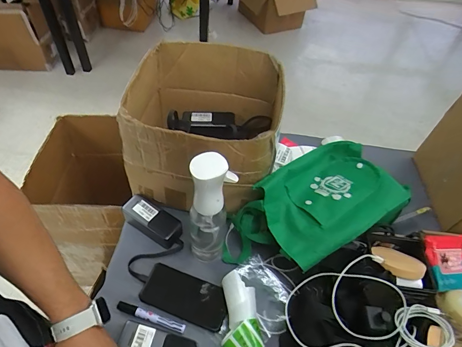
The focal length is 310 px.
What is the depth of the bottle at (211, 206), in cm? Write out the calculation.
Opposite edges: (208, 151), (208, 261)
Actual size parallel to the image plane ≈ 19.5 cm
Size in the image = 261 − 151 = 110 px
Depth = focal length × actual size / size in the image = 310 × 19.5 / 110 = 55.0 cm
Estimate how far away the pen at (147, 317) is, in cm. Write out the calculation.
Opposite edges: (117, 304), (184, 329)
Actual size parallel to the image plane ≈ 13.1 cm
Size in the image = √((184 − 117)² + (329 − 304)²) = 72 px
Depth = focal length × actual size / size in the image = 310 × 13.1 / 72 = 56.4 cm
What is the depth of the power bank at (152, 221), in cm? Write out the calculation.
Opposite edges: (125, 203), (179, 240)
Actual size parallel to the image plane ≈ 14.1 cm
Size in the image = √((179 − 125)² + (240 − 203)²) = 65 px
Depth = focal length × actual size / size in the image = 310 × 14.1 / 65 = 67.2 cm
